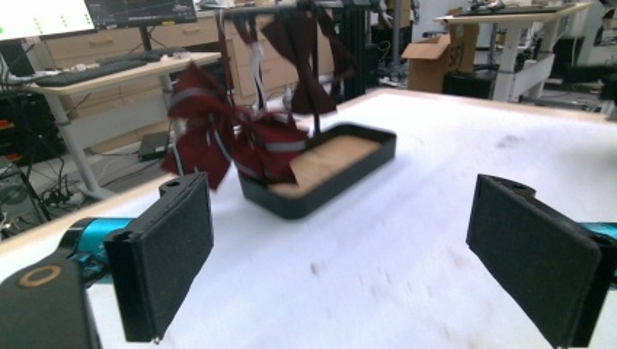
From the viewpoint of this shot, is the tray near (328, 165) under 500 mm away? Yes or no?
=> Yes
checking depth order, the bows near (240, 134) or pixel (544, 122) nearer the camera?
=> The bows near (240, 134)
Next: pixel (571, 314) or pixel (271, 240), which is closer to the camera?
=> Pixel (571, 314)
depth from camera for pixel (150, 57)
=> 1520 mm
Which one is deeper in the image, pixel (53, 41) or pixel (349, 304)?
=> Pixel (53, 41)
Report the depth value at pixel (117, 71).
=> 1308 mm
